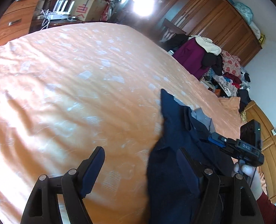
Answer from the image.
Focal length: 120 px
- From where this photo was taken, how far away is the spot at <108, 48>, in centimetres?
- Around 37.8 cm.
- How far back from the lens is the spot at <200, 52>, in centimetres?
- I'd estimate 126.8 cm.
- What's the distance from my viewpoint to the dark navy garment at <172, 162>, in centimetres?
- About 20.2 cm from the camera.
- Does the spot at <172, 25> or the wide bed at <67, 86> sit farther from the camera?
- It would be the spot at <172, 25>.
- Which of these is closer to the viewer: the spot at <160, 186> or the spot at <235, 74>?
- It looks like the spot at <160, 186> is nearer.
